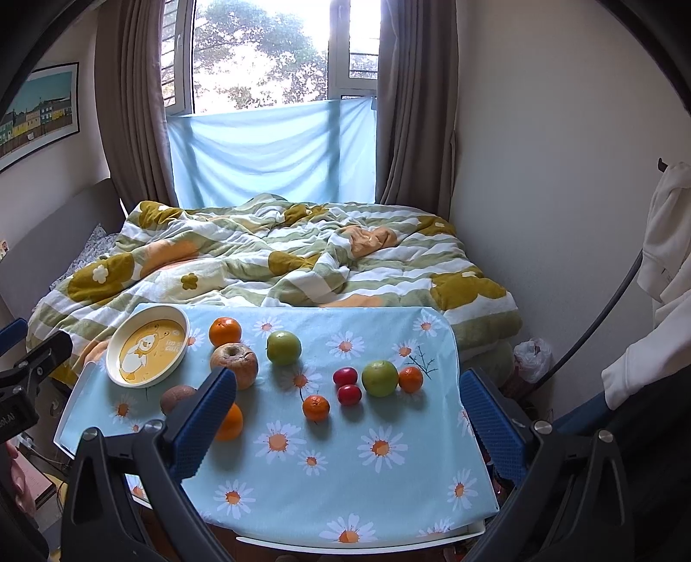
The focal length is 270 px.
What is the depth value of the spot at (496, 442)? Give it in cm. No need to be exact. Number only.

7

Which is closer to the camera if you compare the spot at (319, 380) and the spot at (138, 190)?

spot at (319, 380)

Which object lies further away from the lens, the spot at (160, 317) or the spot at (509, 424)?

spot at (160, 317)

From the camera, how far is the spot at (478, 223)? Give it in cm. No need to be exact. Number only.

113

distance from camera to the spot at (426, 102)? Give it in cm. No need to be exact. Number only.

111

What distance is there between the spot at (319, 380) and the spot at (426, 102)? Give it in cm. No need to be exact. Number only.

146

